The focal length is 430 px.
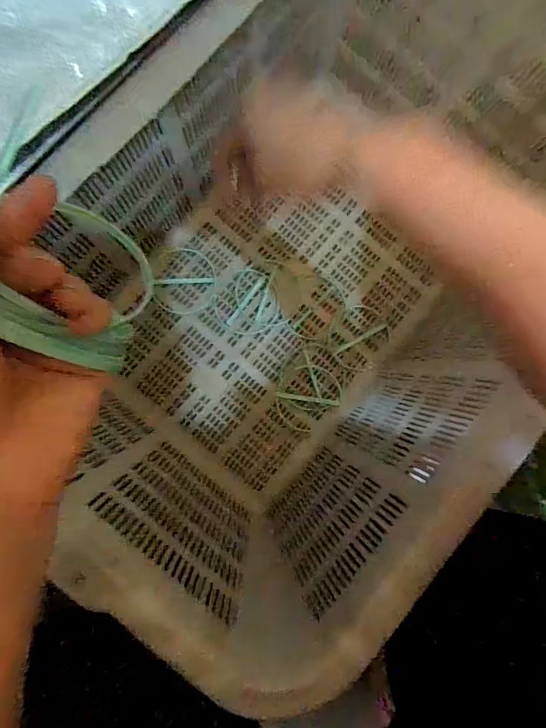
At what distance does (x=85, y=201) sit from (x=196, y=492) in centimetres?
31.7

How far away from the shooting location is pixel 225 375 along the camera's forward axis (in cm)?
56.3

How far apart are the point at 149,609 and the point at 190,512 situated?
0.478ft

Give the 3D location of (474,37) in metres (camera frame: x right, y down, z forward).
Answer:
(0.209, -0.338, 0.441)

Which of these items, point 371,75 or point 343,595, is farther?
point 371,75

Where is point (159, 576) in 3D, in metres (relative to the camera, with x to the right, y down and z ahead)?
(-0.082, 0.152, 0.305)

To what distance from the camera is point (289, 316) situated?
0.572 metres

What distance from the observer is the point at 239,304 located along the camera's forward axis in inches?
22.37

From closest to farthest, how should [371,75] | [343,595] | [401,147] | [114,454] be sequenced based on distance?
[401,147] → [343,595] → [114,454] → [371,75]

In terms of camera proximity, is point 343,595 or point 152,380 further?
point 152,380

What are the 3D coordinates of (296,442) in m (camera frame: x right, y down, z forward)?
(0.031, 0.104, 0.561)

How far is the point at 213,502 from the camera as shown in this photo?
48.0cm

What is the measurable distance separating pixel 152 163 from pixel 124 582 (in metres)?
0.388

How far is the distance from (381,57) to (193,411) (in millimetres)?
494

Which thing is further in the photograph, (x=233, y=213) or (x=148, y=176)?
(x=233, y=213)

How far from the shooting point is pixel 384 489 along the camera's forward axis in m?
0.374

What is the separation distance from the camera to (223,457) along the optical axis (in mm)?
552

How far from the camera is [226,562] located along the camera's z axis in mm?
391

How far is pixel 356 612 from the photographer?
0.297 metres

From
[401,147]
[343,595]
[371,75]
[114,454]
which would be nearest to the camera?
[401,147]

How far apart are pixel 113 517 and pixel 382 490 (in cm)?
22.4

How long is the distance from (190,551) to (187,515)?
54 mm

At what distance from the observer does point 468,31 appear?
1.443 feet
